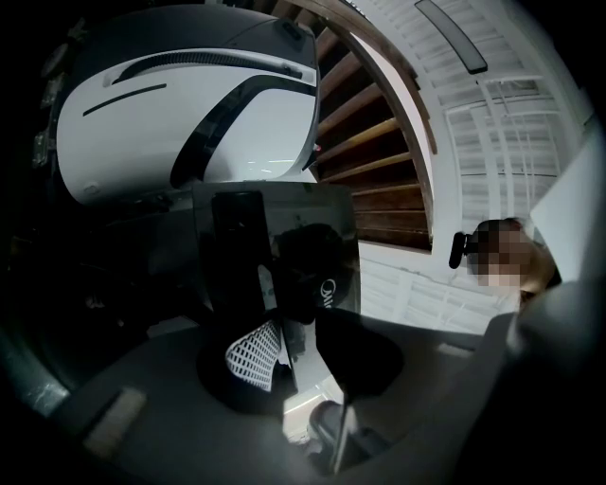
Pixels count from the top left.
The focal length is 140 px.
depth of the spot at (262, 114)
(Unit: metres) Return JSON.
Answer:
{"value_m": 0.31}
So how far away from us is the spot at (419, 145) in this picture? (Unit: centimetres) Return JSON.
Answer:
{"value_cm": 81}
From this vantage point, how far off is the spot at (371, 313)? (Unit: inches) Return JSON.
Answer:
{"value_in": 93}
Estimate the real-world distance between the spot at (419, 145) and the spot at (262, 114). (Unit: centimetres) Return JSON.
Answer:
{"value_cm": 124}
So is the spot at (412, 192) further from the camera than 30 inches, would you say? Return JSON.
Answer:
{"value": true}
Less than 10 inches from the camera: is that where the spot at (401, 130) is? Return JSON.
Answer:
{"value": false}
